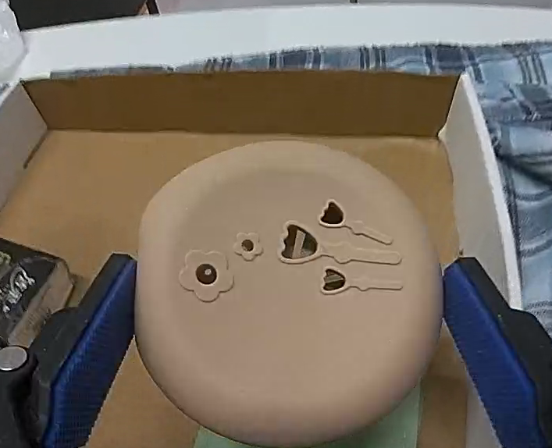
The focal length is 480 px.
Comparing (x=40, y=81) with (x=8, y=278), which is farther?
(x=40, y=81)

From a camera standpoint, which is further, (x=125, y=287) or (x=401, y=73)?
(x=401, y=73)

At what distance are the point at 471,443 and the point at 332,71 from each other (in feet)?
0.531

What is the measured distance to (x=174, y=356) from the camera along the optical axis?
4.12 inches

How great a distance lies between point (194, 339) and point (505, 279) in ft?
0.304

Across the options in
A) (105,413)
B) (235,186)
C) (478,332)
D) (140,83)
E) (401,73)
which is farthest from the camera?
(140,83)

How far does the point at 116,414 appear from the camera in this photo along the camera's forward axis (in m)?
0.164

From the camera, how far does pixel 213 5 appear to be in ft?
6.381

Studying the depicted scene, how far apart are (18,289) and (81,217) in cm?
5.8

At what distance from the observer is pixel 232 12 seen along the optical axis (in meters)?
0.345

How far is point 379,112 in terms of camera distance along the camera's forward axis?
0.711 feet

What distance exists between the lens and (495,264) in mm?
147

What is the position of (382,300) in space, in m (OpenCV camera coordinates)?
(0.025, 0.019, 0.113)

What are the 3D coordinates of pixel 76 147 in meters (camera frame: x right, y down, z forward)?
(-0.113, -0.040, 0.253)

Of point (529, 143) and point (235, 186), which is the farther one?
point (529, 143)

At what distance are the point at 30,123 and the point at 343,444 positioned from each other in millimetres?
233

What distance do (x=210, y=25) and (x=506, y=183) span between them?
9.63 inches

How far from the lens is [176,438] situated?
0.516 feet

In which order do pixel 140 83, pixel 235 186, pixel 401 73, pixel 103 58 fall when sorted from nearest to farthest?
1. pixel 235 186
2. pixel 401 73
3. pixel 140 83
4. pixel 103 58

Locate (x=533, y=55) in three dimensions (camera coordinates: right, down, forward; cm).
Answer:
(16.1, -9.9, 25.4)

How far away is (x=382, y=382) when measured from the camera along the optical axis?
0.105 m

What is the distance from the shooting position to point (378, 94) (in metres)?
0.209

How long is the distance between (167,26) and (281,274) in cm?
29.5
